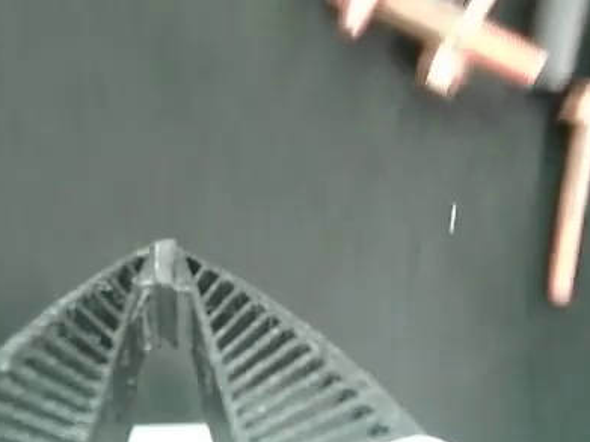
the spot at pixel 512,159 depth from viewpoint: 24.4 centimeters.
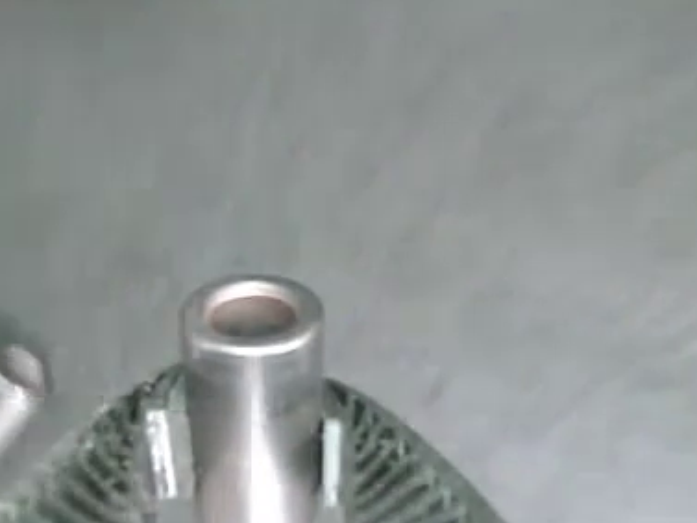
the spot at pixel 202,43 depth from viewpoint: 19.0 centimeters.
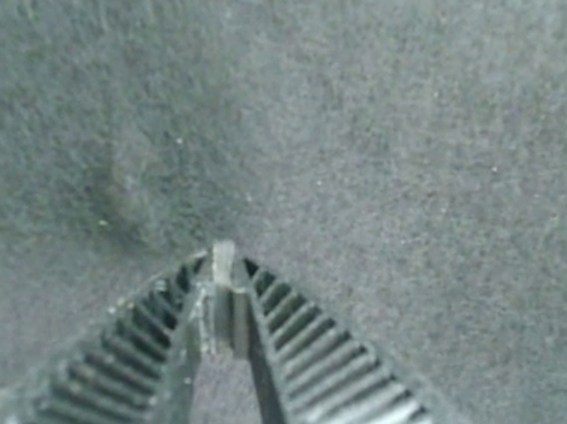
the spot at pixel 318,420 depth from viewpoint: 8.9 centimeters.
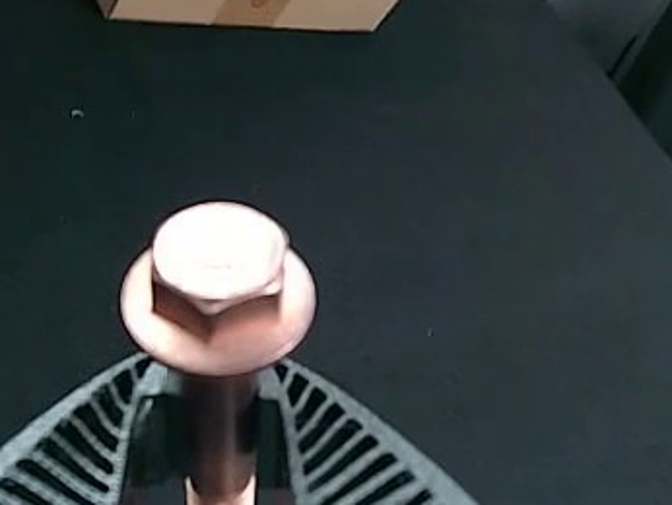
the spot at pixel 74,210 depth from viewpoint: 33.1 centimeters.
